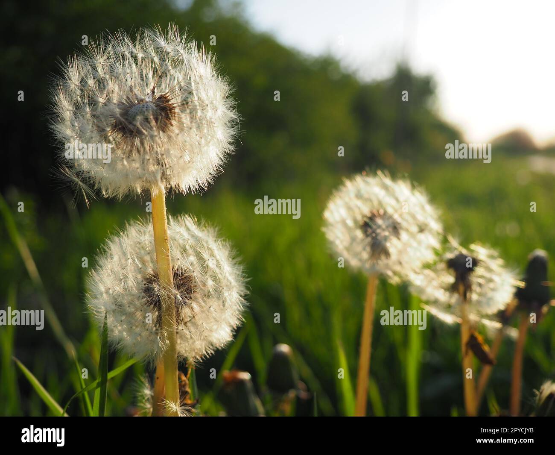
Estimate how far from the lens the dandelion stem at (165, 297) is.
About 7.0 inches
What's the range from the camera to the dandelion seed at (380, 242)?
About 9.1 inches
Estimate depth: the wilted dandelion head at (145, 113).
About 6.7 inches
Give me the depth of the grass blade at (413, 362).
About 10.5 inches
Compute the depth of the spot at pixel (152, 142) in camera coordinates.
About 6.7 inches
